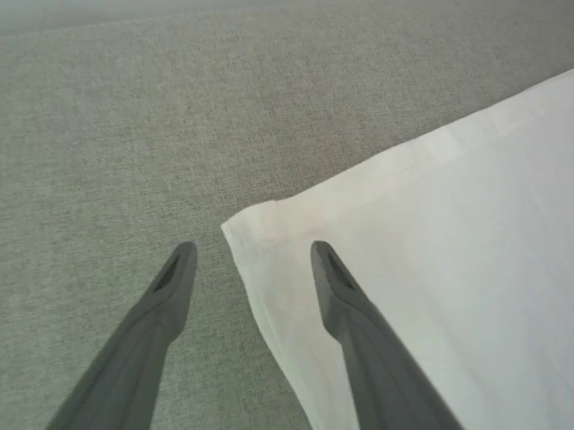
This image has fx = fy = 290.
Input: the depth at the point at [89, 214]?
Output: 0.128 m
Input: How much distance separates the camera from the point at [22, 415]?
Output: 0.105 m
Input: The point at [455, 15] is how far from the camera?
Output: 0.208 m
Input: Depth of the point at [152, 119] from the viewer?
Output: 0.147 m
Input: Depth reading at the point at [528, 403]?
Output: 0.141 m
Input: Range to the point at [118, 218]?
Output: 0.130 m
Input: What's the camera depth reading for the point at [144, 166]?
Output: 0.139 m
